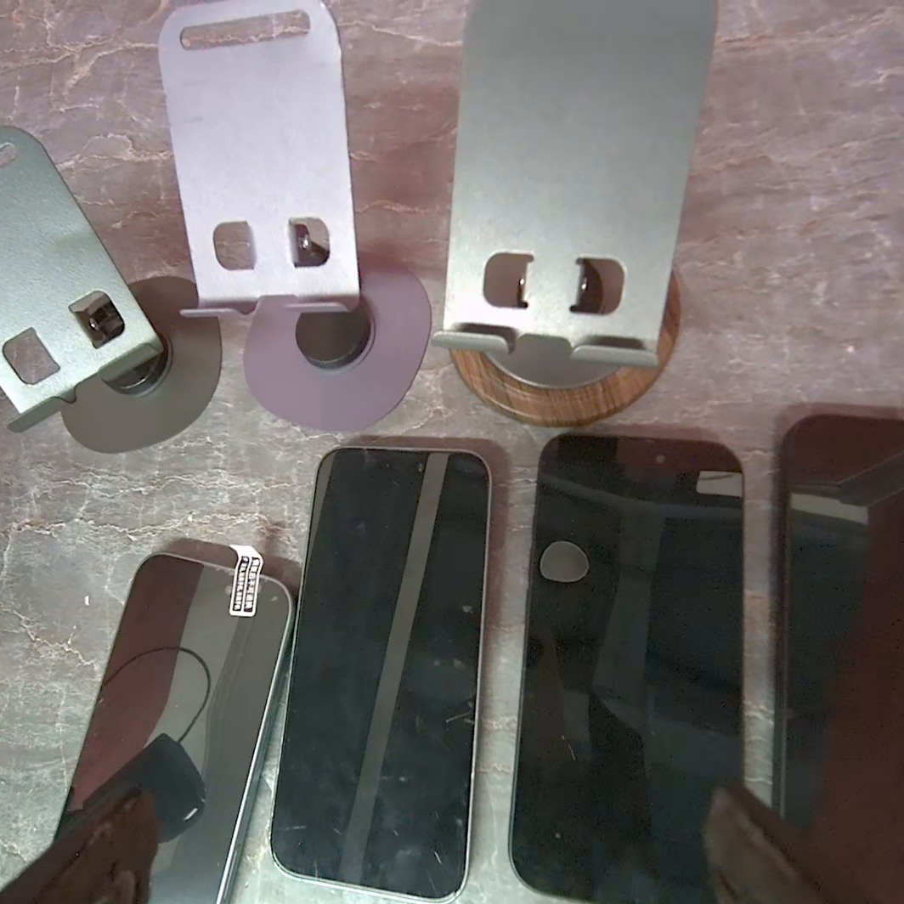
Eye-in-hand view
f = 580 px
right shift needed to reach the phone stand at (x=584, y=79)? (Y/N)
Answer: Y
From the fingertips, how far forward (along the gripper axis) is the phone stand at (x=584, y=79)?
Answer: 5.1 inches
